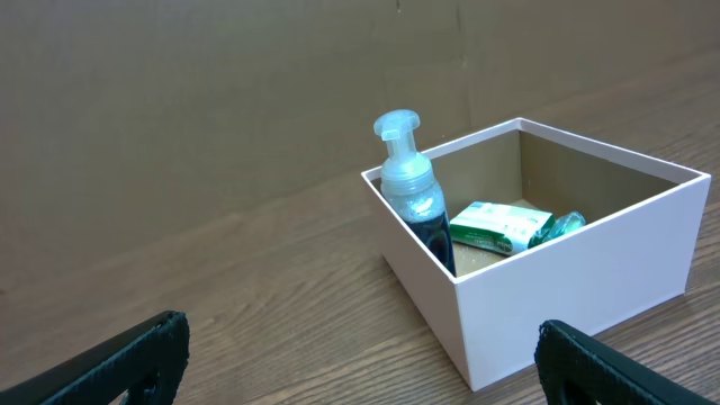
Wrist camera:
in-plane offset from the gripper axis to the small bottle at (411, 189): right: 3.8 cm; down: 4.2 cm
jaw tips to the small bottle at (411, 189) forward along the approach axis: 18.6 cm
